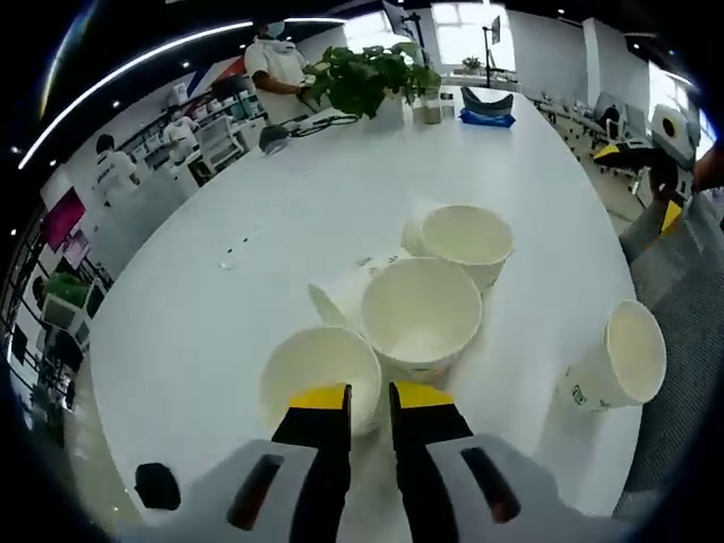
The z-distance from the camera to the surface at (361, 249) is 30.5 centimeters.
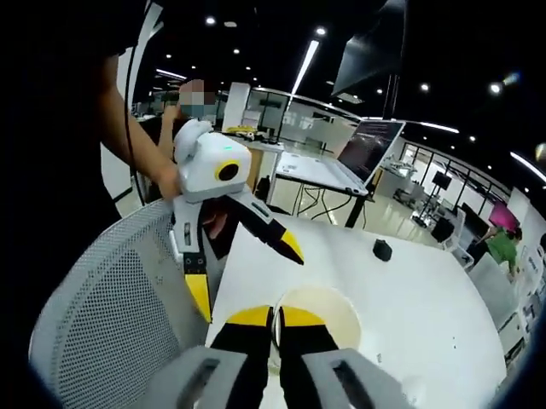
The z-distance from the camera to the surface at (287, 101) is 517.4 centimeters.
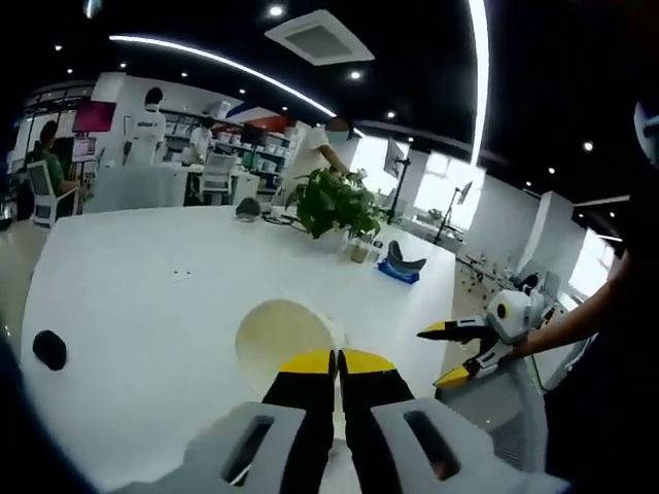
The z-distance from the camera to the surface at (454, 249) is 308.1 centimeters.
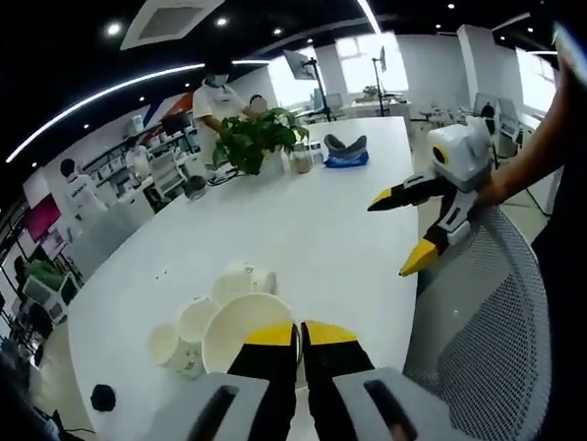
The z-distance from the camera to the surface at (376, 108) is 281.3 centimeters.
